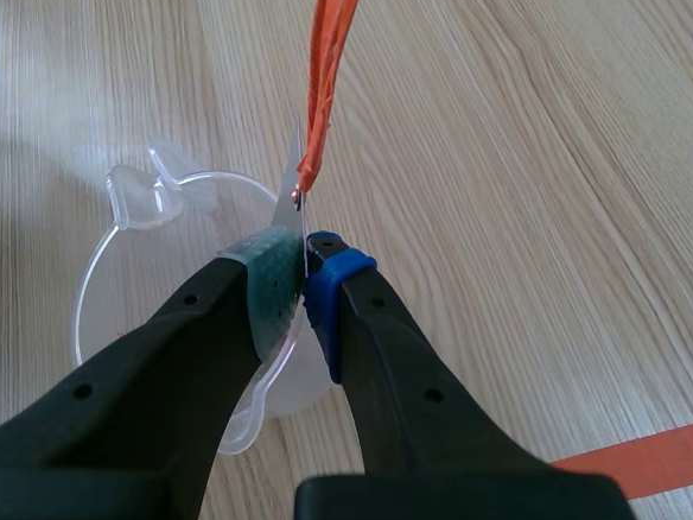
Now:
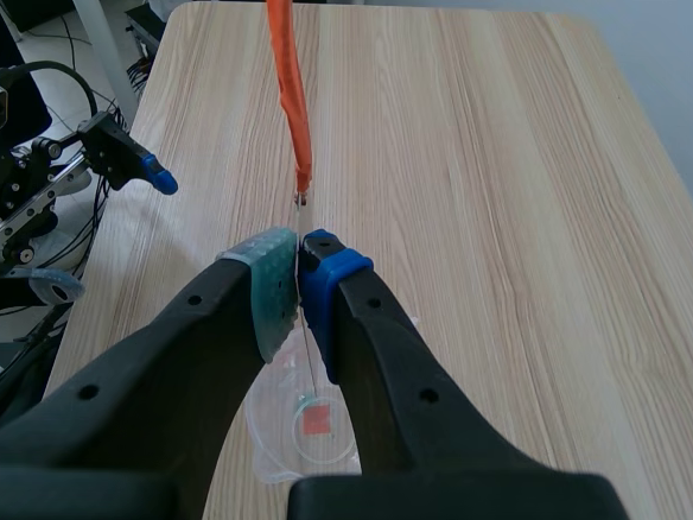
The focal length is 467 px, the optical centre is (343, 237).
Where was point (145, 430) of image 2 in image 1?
on the gripper
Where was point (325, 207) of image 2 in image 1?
[221, 42]
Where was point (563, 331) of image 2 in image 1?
[607, 82]
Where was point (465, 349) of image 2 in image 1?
[462, 158]
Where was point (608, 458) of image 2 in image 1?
out of view
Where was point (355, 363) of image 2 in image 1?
on the gripper
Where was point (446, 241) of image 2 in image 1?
[399, 21]
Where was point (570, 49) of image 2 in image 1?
out of view
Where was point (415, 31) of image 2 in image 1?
out of view
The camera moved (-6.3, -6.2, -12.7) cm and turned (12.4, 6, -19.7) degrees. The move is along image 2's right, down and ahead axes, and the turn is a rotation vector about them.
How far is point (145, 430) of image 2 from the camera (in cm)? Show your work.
Same point in image 1: it moves with the camera, so can't triangulate
Depth by eye ≈ 6.6 cm
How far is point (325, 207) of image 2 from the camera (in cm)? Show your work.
Same point in image 1: (221, 42)
Lens distortion: small
Corrected for the turn = (221, 42) rotated by (-12.4, -6, 19.7) degrees = (233, 112)
Shift in y = 112 - 207 = -95 px
Pixels from centre = 112 - 237 = -125 px
Depth = (focal length × move down - pixels from centre × move ahead) / shift = (467 × (-6.2) - (-125) × (-12.7)) / (-95) = (-2895.4 - 1587.5) / (-95) = -4482.9 / (-95) = 47.2 cm
